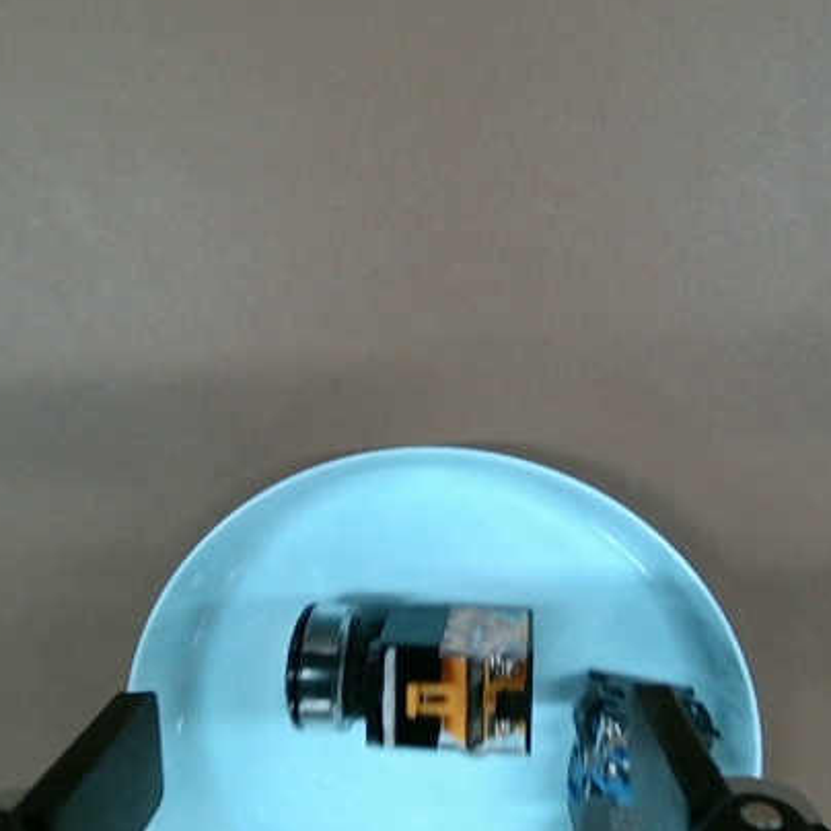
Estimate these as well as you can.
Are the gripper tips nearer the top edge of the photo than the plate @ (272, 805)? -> yes
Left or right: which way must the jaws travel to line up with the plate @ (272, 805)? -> left
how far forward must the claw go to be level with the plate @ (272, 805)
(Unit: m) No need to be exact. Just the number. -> 0.08
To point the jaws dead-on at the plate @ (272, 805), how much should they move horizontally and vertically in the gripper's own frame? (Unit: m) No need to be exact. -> 0.05 to the left, 0.07 down
